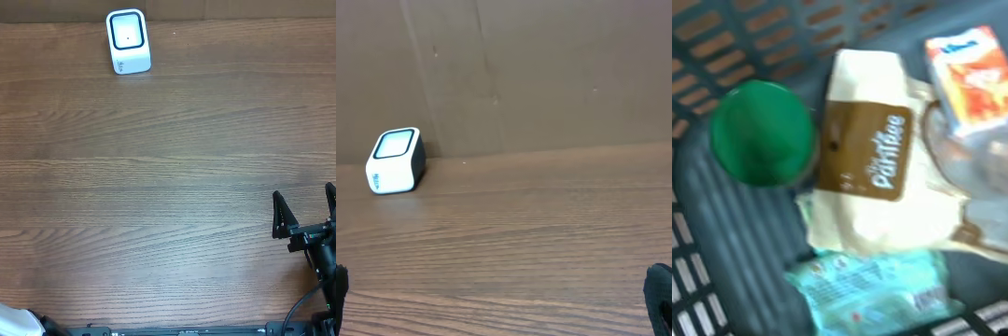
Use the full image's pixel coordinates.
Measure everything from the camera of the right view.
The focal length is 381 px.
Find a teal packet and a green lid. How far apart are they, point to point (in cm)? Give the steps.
Teal packet: pixel (870, 295), depth: about 29.3 cm
Green lid: pixel (762, 132), depth: about 23.6 cm
Offset across the image: about 13.7 cm
Depth offset = 29.3 - 23.6 = 5.7 cm
Distance = sqrt(offset across the image^2 + depth offset^2) = sqrt(13.7^2 + 5.7^2) = 14.8 cm
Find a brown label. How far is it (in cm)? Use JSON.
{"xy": [874, 164], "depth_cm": 27.3}
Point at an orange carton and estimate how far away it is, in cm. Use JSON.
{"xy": [974, 77], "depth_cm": 28.2}
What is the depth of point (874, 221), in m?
0.28
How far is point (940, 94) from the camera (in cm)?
28.9
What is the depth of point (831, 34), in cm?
27.0
